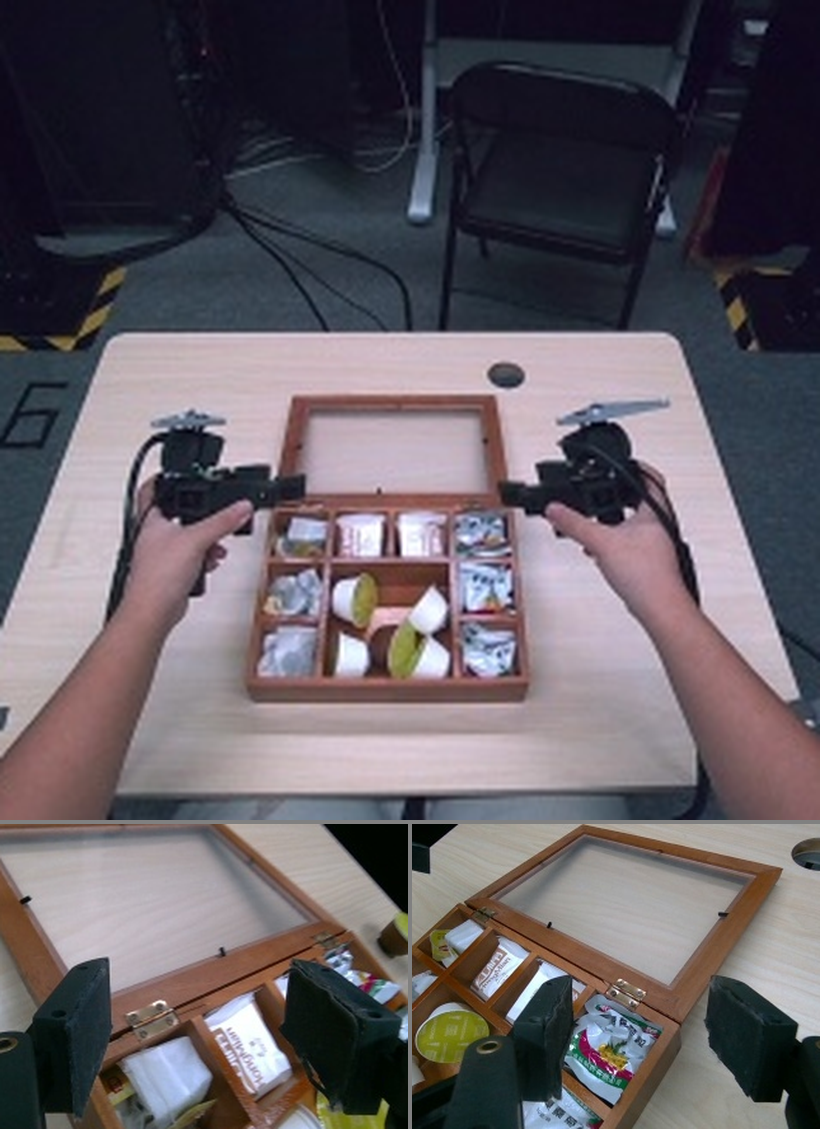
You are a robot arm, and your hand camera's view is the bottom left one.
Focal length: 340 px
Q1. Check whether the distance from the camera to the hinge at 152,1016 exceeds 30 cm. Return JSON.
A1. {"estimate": false}

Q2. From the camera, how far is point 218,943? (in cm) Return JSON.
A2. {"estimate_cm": 28.8}

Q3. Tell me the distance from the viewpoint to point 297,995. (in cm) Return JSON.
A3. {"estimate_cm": 9.5}

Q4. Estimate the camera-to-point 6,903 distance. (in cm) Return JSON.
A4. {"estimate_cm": 17.6}

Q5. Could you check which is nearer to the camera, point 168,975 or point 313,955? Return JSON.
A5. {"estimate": "point 168,975"}

